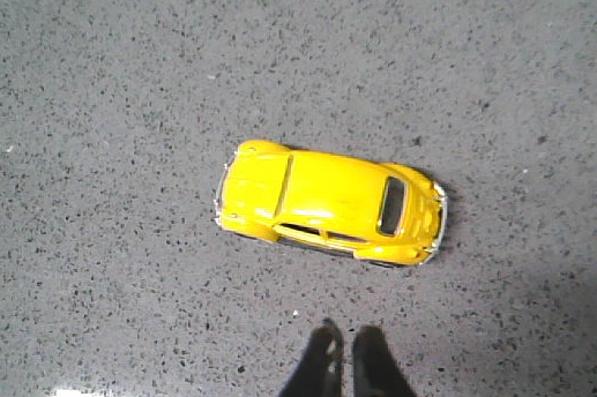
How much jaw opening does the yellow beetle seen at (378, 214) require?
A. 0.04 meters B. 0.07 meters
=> A
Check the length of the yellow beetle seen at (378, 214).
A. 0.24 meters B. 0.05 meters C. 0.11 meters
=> C
